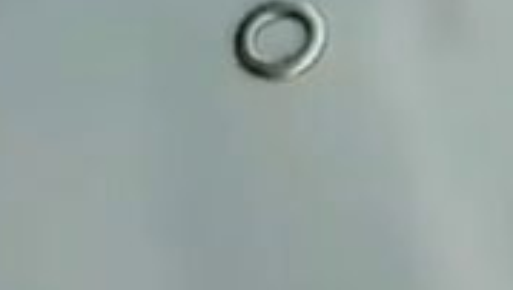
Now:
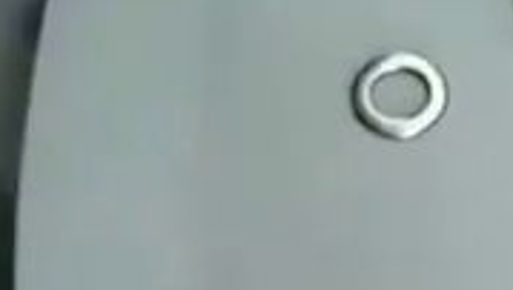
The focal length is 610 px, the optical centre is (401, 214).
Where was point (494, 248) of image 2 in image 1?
[376, 173]
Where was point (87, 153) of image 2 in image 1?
[2, 133]
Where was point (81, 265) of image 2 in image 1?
[2, 236]
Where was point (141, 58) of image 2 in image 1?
[46, 39]
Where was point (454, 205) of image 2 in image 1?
[335, 137]
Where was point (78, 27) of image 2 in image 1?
out of view
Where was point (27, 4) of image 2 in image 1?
out of view
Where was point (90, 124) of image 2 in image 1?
[3, 106]
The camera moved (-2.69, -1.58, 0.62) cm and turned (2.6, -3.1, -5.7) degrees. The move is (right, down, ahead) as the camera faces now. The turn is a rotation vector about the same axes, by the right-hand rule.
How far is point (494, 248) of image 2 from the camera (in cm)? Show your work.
Same point in image 1: (376, 173)
Lens distortion: small
With the camera's turn undone = (376, 173) rotated by (-2.6, 3.1, 5.7) degrees = (412, 200)
Shift in x = 412 − 494 = -82 px
Pixels from centre = 412 − 401 = 11 px
Depth = (focal length × move right − pixels from centre × move ahead) / shift = (610 × (-2.69) − 11 × 0.62) / (-82) = (-1640.9 − 6.82) / (-82) = -1647.72 / (-82) = 20.1 cm
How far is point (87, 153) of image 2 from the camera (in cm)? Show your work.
Same point in image 1: (2, 133)
Lens distortion: too large to triangulate
Estimated depth ≈ 21.9 cm
